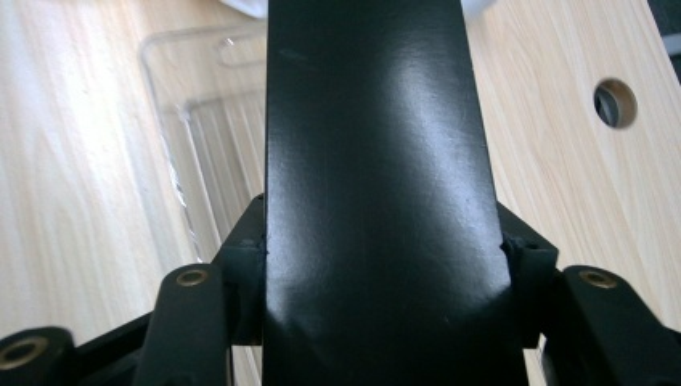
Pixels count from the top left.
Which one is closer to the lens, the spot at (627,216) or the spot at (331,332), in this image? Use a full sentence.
Of the two, the spot at (627,216) and the spot at (331,332), the one nearest the camera is the spot at (331,332).
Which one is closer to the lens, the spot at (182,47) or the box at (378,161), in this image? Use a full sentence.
Of the two, the spot at (182,47) and the box at (378,161), the one nearest the camera is the box at (378,161).
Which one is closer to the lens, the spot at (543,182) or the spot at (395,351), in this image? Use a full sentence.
Of the two, the spot at (543,182) and the spot at (395,351), the one nearest the camera is the spot at (395,351).
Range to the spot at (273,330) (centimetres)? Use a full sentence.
The picture puts the spot at (273,330) at a depth of 7.1 centimeters.
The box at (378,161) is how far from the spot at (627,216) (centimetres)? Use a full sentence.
Between the spot at (627,216) and the box at (378,161), the distance is 33.4 centimeters.
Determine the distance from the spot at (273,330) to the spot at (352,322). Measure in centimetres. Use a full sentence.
The Euclidean distance from the spot at (273,330) to the spot at (352,322) measures 1.6 centimeters.
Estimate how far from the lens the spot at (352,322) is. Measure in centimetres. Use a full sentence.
From the look of it, the spot at (352,322) is 7.1 centimeters from the camera.
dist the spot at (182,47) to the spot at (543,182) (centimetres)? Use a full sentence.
The spot at (182,47) and the spot at (543,182) are 30.2 centimeters apart.
